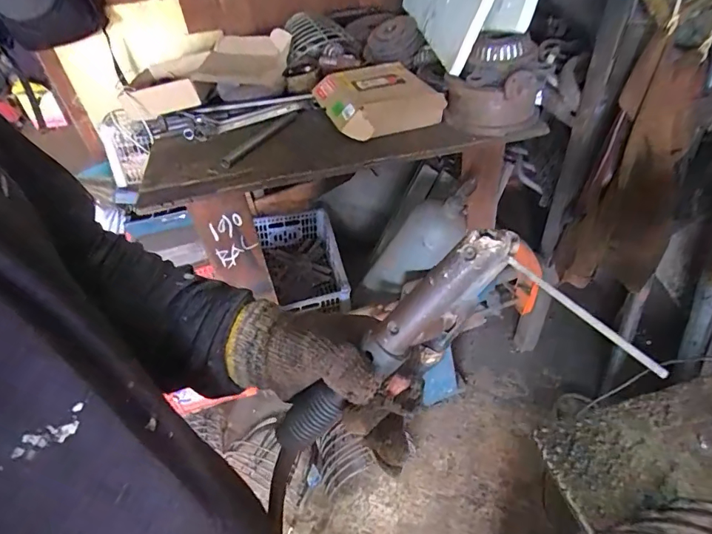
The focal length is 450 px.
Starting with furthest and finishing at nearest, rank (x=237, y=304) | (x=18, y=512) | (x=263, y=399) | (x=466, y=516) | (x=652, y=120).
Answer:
1. (x=263, y=399)
2. (x=466, y=516)
3. (x=652, y=120)
4. (x=237, y=304)
5. (x=18, y=512)

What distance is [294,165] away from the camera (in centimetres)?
114.8

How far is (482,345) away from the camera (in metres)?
1.54

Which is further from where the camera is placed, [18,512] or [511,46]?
[511,46]

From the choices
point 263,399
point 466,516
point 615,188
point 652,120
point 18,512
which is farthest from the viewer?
point 263,399

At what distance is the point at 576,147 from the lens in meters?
0.96

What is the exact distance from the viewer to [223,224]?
993mm

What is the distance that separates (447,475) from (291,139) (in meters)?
0.99

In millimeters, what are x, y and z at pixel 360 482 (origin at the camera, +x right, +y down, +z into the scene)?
(13, 588, 1229)

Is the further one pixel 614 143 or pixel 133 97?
pixel 133 97

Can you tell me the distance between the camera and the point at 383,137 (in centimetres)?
104.7

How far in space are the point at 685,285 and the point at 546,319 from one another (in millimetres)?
401

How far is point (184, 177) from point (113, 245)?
2.202ft

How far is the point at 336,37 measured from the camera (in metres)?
1.30

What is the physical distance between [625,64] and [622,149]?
152 millimetres

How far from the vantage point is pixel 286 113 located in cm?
120.0

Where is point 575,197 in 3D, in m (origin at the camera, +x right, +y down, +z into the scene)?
(0.493, -0.157, 1.005)

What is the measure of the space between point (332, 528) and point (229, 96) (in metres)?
1.16

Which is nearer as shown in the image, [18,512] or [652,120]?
[18,512]

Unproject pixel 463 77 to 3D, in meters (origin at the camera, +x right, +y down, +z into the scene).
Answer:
(0.229, -0.404, 0.955)

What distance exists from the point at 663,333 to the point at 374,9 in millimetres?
1458

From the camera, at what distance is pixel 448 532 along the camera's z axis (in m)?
1.12

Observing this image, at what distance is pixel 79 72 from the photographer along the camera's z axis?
1.60 meters
